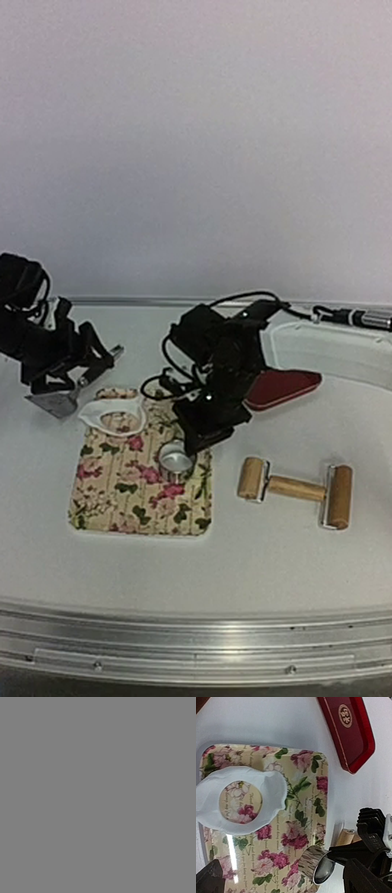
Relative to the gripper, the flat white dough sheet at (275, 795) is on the left.
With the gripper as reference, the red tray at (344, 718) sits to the right.
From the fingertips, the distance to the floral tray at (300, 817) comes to one hundred eighty-eight millimetres.
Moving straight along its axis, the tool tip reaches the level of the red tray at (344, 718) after three hundred thirteen millimetres.
